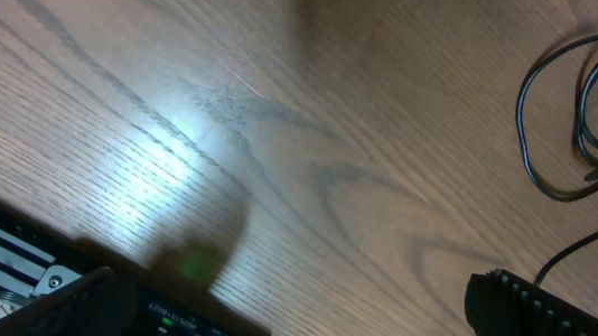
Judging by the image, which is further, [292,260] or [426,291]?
[426,291]

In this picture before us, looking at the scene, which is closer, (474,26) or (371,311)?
(474,26)

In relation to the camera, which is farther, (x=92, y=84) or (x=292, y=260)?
(x=292, y=260)

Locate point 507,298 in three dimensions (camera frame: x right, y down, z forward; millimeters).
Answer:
(47, 29, 80)

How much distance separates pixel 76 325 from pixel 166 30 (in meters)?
0.229

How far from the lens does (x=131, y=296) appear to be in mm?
99

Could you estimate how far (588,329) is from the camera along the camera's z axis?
2.39 inches

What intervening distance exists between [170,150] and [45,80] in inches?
3.94

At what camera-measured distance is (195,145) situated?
285mm

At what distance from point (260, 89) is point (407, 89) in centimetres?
11.4

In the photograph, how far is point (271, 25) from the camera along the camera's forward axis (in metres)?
0.262

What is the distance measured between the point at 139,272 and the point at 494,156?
0.322m

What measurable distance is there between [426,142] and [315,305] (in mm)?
179

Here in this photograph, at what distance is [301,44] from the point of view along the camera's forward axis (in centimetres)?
26.7

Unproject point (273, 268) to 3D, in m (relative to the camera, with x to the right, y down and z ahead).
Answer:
(-0.022, 0.089, 0.326)

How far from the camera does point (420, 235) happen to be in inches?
12.86

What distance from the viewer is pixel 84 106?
270 millimetres

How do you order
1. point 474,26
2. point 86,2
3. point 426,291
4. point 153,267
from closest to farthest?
point 86,2, point 474,26, point 153,267, point 426,291

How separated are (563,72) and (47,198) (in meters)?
0.429

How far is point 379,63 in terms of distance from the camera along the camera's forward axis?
0.904 ft

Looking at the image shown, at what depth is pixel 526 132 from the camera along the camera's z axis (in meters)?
0.303

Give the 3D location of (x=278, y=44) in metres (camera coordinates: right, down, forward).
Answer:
(-0.015, -0.091, 0.266)

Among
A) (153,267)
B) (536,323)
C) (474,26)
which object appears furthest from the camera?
(153,267)
